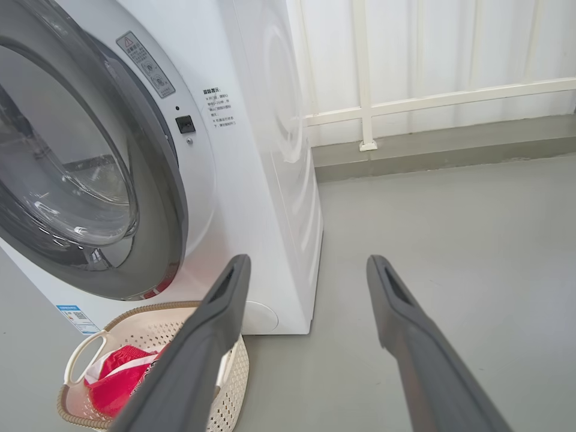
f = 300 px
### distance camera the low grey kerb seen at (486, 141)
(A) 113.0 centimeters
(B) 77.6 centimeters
(A)

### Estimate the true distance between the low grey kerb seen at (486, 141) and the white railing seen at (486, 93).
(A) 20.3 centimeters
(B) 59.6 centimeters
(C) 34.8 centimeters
(A)

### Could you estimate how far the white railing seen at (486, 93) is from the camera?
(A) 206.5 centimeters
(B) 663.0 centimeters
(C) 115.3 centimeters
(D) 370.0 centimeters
(C)

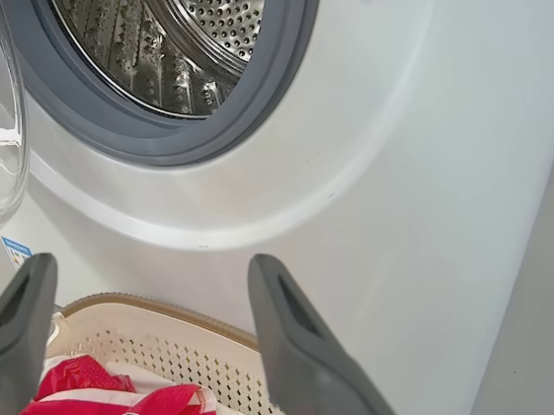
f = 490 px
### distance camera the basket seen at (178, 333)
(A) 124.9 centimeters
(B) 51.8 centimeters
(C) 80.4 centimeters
(B)

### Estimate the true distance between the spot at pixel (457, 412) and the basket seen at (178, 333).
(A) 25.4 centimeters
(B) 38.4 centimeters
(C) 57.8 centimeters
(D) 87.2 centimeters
(A)

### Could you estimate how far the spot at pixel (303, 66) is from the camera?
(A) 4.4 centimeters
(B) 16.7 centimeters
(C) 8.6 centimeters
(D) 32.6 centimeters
(D)

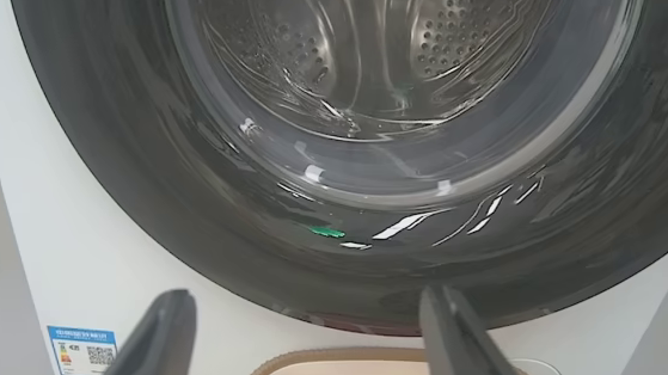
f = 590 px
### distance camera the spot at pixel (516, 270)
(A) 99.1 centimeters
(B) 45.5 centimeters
(B)

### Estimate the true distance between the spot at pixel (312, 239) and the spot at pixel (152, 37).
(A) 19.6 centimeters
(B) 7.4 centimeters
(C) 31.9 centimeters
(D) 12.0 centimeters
(A)

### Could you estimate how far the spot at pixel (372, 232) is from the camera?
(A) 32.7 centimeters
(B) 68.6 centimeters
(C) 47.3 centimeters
(C)

